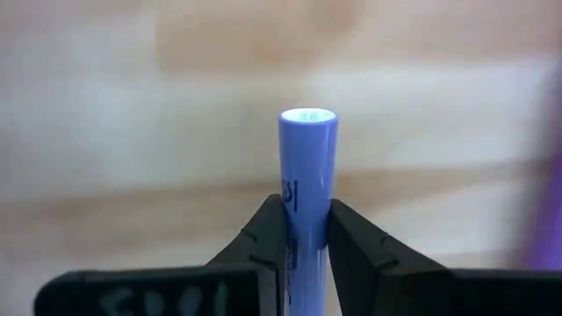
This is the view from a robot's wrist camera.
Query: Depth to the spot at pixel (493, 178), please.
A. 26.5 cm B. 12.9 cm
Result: B
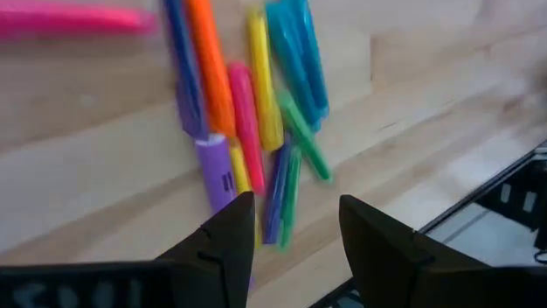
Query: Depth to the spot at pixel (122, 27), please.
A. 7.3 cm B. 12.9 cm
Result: B
